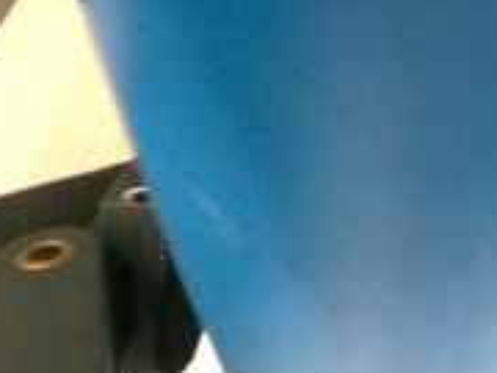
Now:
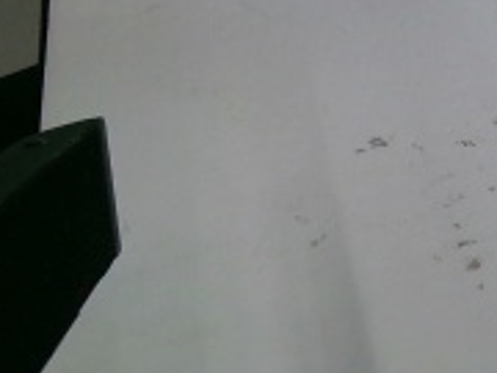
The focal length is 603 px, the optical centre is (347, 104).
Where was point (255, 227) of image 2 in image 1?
out of view
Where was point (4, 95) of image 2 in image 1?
[80, 203]
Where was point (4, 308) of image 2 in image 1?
on the gripper
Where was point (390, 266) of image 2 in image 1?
out of view
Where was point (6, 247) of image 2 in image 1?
on the gripper
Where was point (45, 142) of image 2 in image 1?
on the gripper
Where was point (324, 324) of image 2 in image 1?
out of view
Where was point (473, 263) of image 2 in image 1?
out of view
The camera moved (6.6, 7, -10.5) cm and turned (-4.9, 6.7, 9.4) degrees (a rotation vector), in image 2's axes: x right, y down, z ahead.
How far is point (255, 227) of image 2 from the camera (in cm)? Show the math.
In image 1: out of view, so can't triangulate
Estimated depth: about 27.1 cm
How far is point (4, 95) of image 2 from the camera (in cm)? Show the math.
In image 1: (80, 203)
Lens distortion: small
With the camera's turn undone = (80, 203) rotated by (4.9, -6.7, -9.4) degrees = (12, 205)
Parallax in y = 205 - 95 = 110 px
Pixels from centre = 205 - 104 = 101 px
Depth = (focal length * move down - pixels from centre * move ahead) / parallax = (603 * 7 - 101 * (-10.5)) / 110 = (4221 - (-1060.5)) / 110 = 5281.5 / 110 = 48.0 cm
